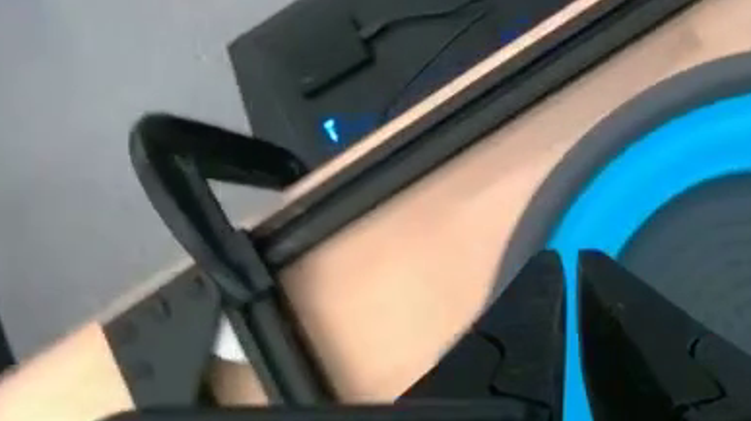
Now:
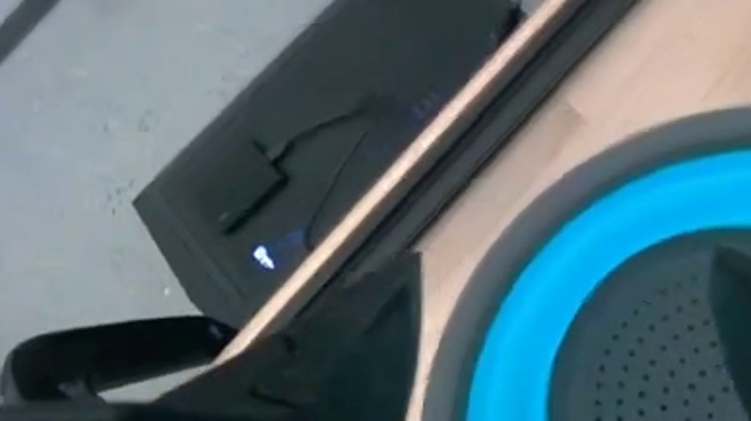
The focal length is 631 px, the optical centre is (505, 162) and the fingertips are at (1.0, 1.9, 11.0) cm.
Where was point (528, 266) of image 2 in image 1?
[611, 163]
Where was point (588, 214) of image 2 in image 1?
[690, 118]
